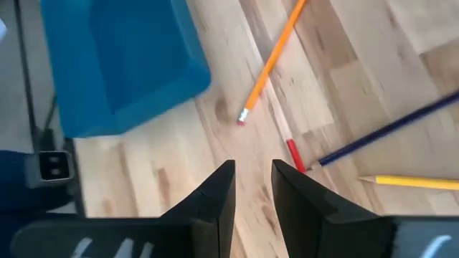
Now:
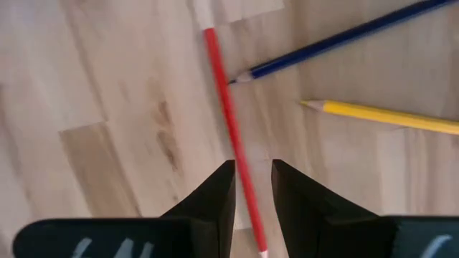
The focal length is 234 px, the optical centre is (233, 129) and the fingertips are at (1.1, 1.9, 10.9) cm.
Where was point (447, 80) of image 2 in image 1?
out of view
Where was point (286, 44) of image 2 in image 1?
[339, 142]
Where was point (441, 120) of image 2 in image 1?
out of view
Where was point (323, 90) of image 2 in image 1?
[374, 169]
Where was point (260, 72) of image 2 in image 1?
[326, 161]
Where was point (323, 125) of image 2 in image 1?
[380, 194]
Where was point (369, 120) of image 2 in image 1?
[416, 186]
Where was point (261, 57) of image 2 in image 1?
[325, 152]
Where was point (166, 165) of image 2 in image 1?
[269, 231]
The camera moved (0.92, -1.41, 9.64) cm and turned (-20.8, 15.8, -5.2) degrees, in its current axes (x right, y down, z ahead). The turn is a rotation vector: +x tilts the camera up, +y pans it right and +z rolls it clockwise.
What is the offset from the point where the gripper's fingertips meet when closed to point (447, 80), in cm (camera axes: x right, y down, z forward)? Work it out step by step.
In image 1: out of view, so can't triangulate
Estimated depth ≈ 14.2 cm
Right of the camera ≈ 13.2 cm
Down from the camera ≈ -3.0 cm
Offset = (right, down, depth) - fingertips = (13.2, -3.0, 14.2) - (1.1, 1.9, 10.9) = (12.1, -4.9, 3.3) cm
Between the fingers? no
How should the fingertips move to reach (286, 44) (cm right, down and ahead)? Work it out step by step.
In image 1: (339, 142)
Lens distortion: small, but the shift is too small to rely on once the turn is undone
Estimated depth ≈ 14.5 cm
Right of the camera = (x - centre x) × depth / focal length = (286 - 233) × 14.5 / 234 = 3.3 cm
Down from the camera = (y - centre y) × depth / focal length = (44 - 129) × 14.5 / 234 = -5.3 cm
Offset = (right, down, depth) - fingertips = (3.3, -5.3, 14.5) - (1.1, 1.9, 10.9) = (2.2, -7.2, 3.6) cm
Between the fingers? no
